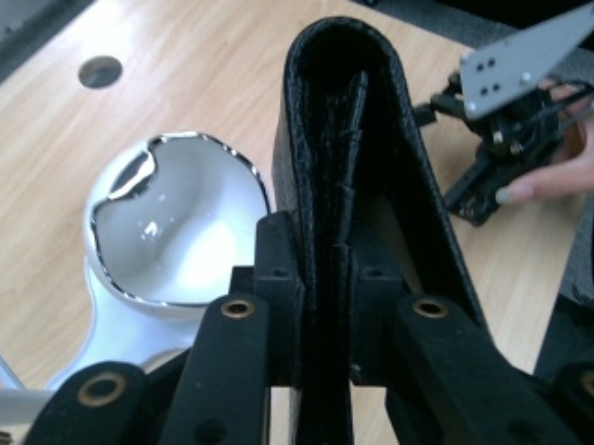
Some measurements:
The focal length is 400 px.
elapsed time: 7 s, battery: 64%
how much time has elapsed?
7 s
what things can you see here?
a white bowl-shaped thing with a shiny rim, a black gripper holding something dark, and a hand by another black and grey mechanism, all over a wooden table.
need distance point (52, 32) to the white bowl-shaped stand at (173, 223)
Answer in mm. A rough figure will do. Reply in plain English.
As the crow flies, point (52, 32) to the white bowl-shaped stand at (173, 223) is 1330 millimeters.
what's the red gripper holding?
the gripper is black, and it's holding something dark
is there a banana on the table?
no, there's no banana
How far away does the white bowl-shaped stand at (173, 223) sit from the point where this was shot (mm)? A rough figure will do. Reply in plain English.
The white bowl-shaped stand at (173, 223) sits 346 millimeters from the camera.
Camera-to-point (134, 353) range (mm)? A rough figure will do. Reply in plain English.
The picture puts point (134, 353) at a depth of 308 millimeters.
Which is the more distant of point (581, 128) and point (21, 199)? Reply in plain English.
Comparing point (581, 128) with point (21, 199), the object at greater depth is point (21, 199).
